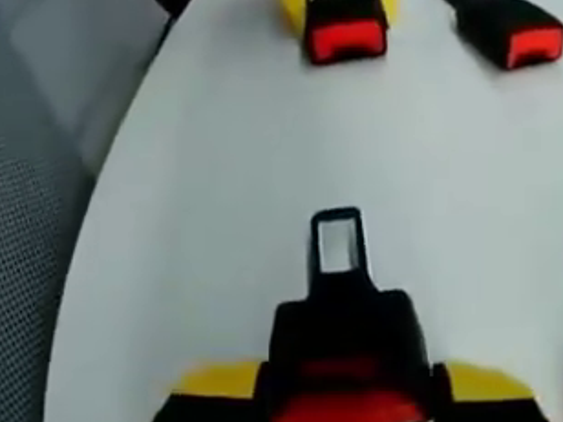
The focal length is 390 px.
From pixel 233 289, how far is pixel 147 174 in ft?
0.328

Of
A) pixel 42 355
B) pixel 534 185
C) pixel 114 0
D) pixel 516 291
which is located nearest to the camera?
pixel 516 291

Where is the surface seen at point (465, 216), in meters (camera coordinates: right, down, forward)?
(0.079, 0.003, 0.153)

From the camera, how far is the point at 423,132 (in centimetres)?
18.6

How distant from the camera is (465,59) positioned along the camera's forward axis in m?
0.213

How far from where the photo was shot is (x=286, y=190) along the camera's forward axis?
186mm

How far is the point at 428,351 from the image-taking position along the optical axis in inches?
4.97

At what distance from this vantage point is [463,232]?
0.149 m

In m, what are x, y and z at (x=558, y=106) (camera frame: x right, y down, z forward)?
(0.156, -0.059, 0.172)

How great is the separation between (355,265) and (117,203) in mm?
145

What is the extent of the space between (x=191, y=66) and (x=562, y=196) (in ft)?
0.885

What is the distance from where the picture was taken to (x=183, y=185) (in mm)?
208

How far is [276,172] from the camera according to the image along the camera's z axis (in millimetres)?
195

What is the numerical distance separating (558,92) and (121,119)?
1.032 ft

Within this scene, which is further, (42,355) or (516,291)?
(42,355)

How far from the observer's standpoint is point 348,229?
164mm

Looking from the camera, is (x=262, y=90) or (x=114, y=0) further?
(x=114, y=0)

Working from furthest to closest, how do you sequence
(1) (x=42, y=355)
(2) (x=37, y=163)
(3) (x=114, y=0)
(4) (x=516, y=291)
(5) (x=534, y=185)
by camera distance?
(3) (x=114, y=0) → (2) (x=37, y=163) → (1) (x=42, y=355) → (5) (x=534, y=185) → (4) (x=516, y=291)

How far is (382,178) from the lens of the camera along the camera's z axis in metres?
0.176

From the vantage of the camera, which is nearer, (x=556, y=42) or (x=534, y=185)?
(x=534, y=185)

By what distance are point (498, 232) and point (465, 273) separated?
0.025 metres

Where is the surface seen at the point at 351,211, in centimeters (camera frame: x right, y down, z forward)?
(3.0, 0.0, 16.2)

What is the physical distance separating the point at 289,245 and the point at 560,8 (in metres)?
0.303
